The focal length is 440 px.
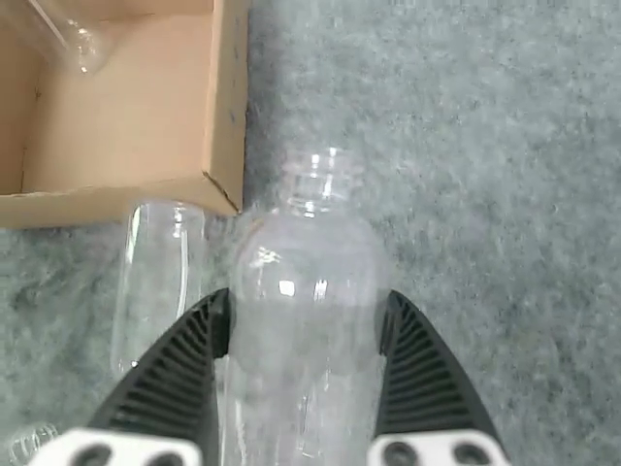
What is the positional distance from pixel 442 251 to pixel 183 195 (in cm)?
14.1

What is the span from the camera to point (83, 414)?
0.232m

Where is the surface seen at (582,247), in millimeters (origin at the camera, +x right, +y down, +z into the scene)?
(137, 7, 230)

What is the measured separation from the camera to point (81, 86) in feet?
1.006

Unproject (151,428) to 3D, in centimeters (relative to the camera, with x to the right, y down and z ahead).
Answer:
(-3.1, 3.6, 8.2)

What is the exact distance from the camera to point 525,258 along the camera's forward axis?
0.759ft

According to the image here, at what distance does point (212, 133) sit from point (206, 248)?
0.235 feet

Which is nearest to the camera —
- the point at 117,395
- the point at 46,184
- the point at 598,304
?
the point at 117,395

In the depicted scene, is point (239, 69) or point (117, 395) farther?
point (239, 69)

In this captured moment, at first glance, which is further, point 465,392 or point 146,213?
point 146,213

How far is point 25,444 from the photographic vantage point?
229mm

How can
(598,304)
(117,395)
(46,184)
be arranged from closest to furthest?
(117,395)
(598,304)
(46,184)

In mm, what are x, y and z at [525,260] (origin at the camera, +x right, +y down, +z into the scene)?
(108, 14, 231)

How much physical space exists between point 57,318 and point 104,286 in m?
0.031

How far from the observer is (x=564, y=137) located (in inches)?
9.89

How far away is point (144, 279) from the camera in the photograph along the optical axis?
0.254 m

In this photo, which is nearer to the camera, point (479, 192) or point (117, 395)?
point (117, 395)

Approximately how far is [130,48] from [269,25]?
101 mm

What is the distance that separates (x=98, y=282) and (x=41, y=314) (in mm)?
36

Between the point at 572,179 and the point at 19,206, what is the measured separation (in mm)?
300

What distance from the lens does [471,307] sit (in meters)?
0.227

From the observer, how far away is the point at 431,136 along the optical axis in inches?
10.29

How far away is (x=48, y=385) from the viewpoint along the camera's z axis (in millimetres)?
238
